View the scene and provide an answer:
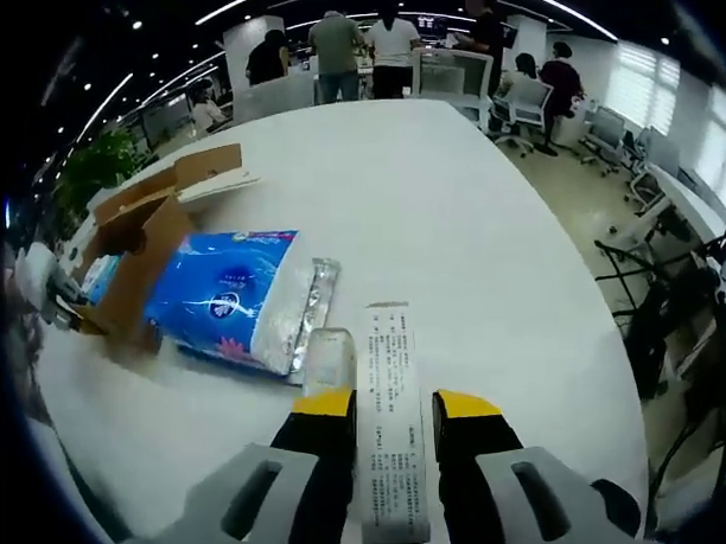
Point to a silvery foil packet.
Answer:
(314, 302)

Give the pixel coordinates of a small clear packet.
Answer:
[329, 357]

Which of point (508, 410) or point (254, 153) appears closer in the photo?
point (508, 410)

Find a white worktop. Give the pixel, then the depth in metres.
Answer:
(488, 229), 0.250 metres

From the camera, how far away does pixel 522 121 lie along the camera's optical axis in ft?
6.166

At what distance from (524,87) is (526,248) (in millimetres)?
2630

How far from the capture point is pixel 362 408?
0.305 ft

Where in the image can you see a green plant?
[94, 167]

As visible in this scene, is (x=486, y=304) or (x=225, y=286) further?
(x=486, y=304)

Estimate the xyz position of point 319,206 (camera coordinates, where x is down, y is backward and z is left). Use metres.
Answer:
(-0.082, -0.307, 0.055)

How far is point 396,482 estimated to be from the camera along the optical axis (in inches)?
2.54

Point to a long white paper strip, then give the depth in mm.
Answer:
(390, 407), 92 mm

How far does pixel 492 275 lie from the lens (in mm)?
209

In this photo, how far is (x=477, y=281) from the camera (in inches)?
8.15

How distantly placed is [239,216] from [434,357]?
31.3cm

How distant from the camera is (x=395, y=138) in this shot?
45.2 cm

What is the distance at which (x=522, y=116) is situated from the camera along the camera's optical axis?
1.851 m

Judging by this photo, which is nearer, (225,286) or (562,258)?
(225,286)

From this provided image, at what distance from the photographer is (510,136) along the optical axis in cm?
228.5

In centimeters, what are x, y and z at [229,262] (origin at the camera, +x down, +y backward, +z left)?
(-0.7, -16.1, 9.6)

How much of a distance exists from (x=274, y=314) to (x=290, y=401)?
0.215 ft

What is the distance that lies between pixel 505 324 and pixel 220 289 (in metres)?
0.215
